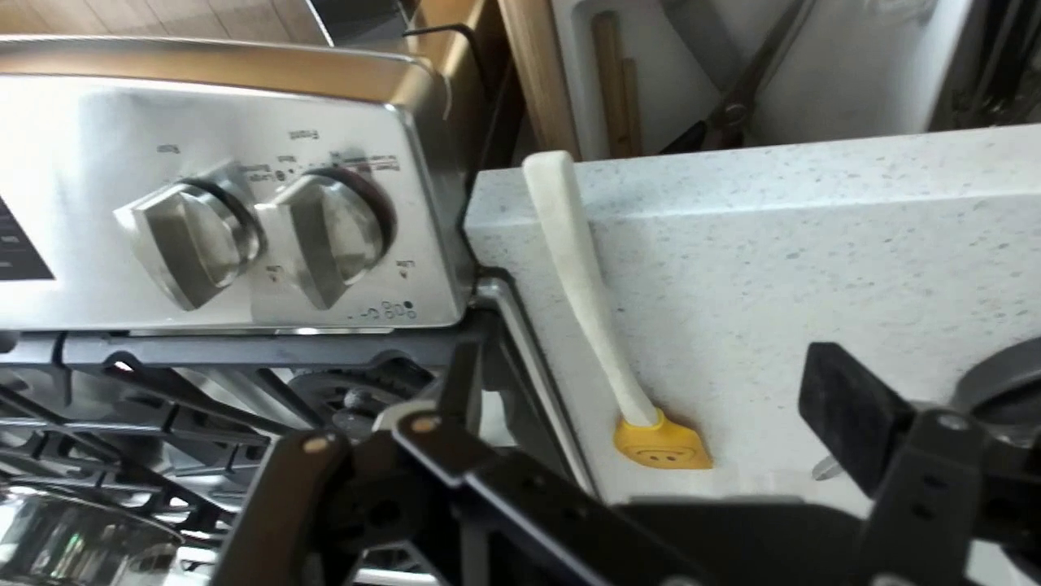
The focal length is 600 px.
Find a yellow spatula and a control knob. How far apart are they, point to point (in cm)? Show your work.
Yellow spatula: at (659, 444), depth: about 40.4 cm
Control knob: at (323, 230), depth: about 24.6 cm
Offset in the image plane: about 21.6 cm
Depth offset = 40.4 - 24.6 = 15.8 cm
Straight-line distance = sqrt(offset in the image plane^2 + depth offset^2) = sqrt(21.6^2 + 15.8^2) = 26.8 cm
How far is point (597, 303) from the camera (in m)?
0.284
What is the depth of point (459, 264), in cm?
28.1
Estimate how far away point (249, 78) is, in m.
0.246
